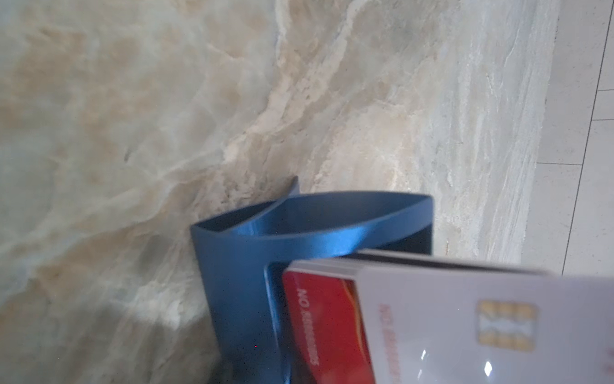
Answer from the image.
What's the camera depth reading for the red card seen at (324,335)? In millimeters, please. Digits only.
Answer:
79
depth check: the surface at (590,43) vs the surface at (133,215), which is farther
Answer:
surface at (590,43)
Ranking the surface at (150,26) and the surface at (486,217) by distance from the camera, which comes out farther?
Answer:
surface at (486,217)
